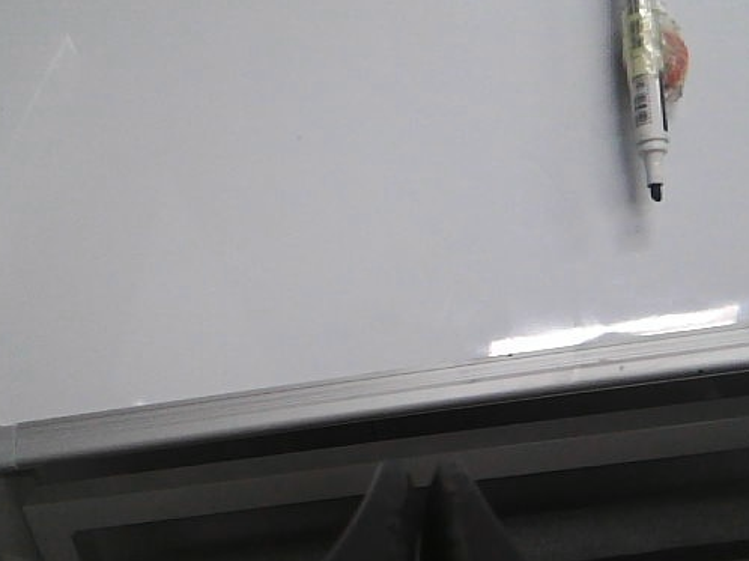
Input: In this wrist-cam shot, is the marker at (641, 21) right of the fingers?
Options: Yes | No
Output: Yes
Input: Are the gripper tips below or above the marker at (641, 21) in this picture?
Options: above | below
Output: below
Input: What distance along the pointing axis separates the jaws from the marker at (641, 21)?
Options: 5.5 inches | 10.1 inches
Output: 10.1 inches
